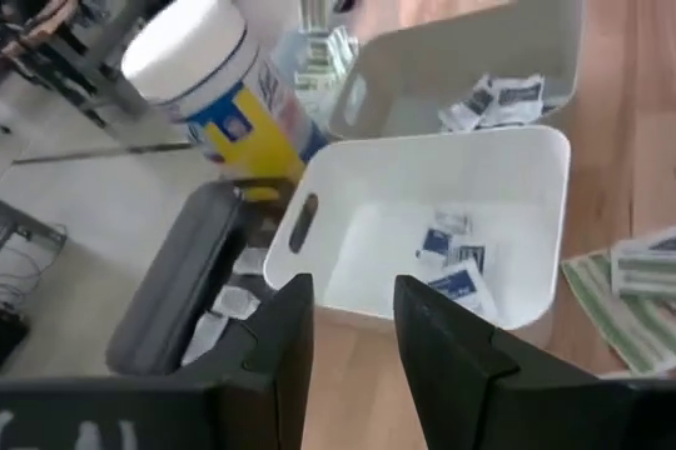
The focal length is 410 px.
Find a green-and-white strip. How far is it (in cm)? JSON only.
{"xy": [656, 348], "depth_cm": 22.6}
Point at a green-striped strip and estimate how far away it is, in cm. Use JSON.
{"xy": [641, 366], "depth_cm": 22.4}
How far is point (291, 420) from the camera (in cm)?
7.7
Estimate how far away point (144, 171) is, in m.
2.701
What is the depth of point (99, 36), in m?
3.102
